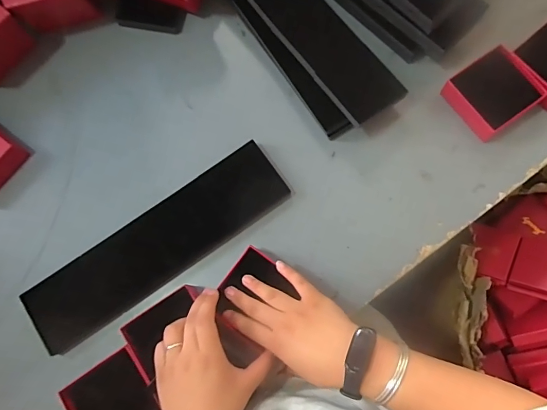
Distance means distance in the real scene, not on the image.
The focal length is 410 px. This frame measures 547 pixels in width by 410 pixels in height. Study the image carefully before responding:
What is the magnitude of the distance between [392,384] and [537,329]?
43.6 cm

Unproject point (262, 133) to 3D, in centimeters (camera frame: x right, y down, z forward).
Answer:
(-1.4, -9.3, 53.6)

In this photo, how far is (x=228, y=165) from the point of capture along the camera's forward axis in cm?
51.8

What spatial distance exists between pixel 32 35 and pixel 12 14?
49 millimetres

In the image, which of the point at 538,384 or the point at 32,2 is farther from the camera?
the point at 538,384

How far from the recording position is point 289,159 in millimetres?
523

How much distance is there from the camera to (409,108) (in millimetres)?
532

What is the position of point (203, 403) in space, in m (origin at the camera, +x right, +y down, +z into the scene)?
(-0.066, 0.190, 0.387)

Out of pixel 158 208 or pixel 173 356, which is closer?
pixel 173 356

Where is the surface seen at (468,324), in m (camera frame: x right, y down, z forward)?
(0.295, 0.181, 0.592)

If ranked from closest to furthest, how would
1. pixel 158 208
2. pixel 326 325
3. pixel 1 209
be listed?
1. pixel 326 325
2. pixel 158 208
3. pixel 1 209

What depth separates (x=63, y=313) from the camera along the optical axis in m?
0.49

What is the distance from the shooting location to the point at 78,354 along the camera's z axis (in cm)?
48.6

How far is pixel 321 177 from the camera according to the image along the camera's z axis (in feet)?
1.69

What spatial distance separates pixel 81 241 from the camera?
2.162 feet

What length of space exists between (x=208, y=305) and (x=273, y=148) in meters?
0.22

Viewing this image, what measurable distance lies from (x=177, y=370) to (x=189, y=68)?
0.40m

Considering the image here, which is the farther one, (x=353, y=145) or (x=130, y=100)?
(x=130, y=100)

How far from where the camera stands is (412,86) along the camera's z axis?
54.1 centimetres

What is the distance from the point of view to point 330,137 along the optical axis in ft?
1.71

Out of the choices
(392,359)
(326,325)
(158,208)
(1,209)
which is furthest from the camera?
(1,209)

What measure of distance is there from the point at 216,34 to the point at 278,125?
172mm
